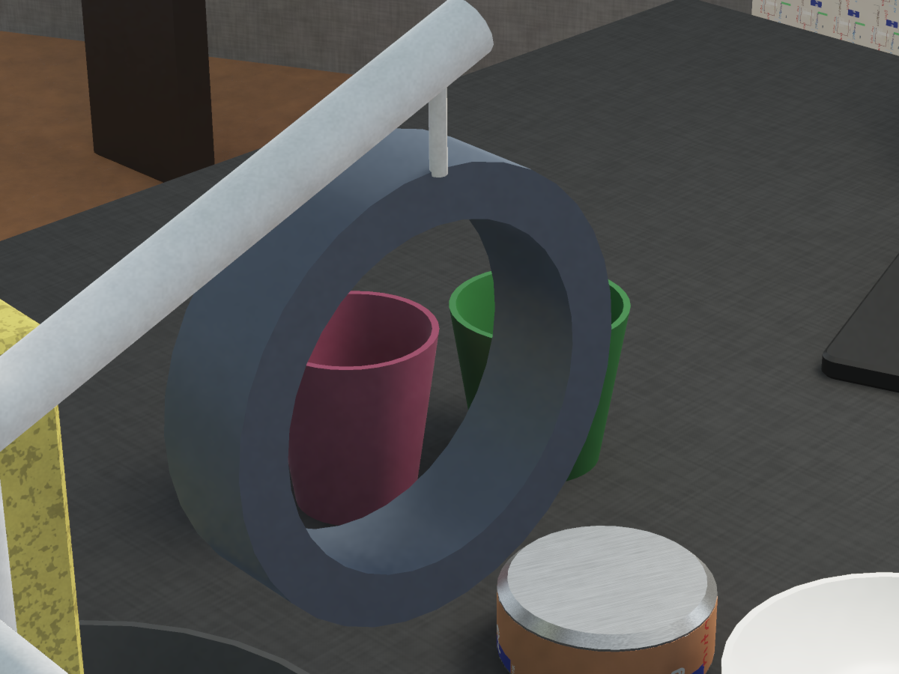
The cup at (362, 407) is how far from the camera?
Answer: around 93.7 centimetres
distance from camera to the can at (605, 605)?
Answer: around 85.4 centimetres
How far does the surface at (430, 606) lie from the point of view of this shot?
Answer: around 47.2 centimetres
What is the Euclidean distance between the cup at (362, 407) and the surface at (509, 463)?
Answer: around 45.6 centimetres
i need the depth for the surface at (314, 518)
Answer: around 97.8 centimetres
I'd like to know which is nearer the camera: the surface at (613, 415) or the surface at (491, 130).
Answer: the surface at (613, 415)
